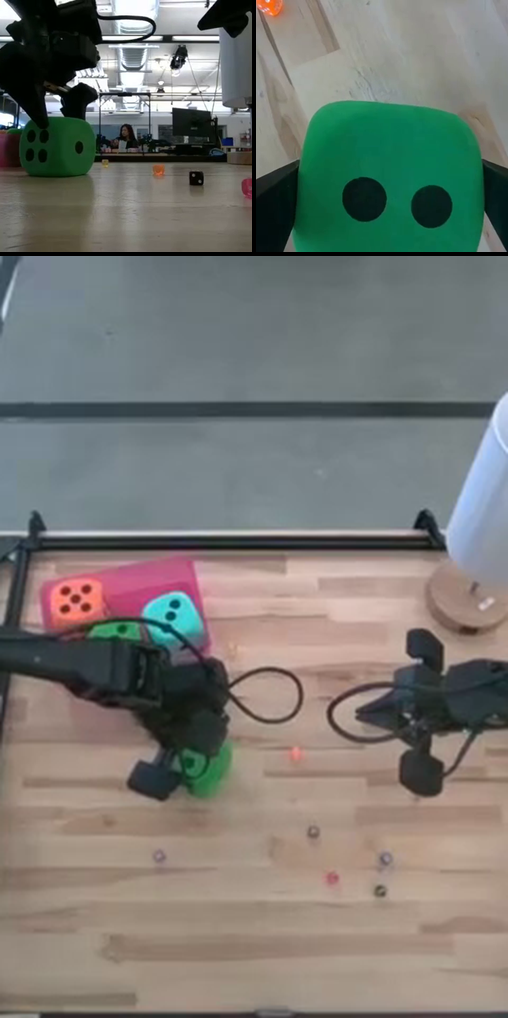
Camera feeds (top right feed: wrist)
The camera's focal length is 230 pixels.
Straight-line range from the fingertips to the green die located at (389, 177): 1.5 cm.
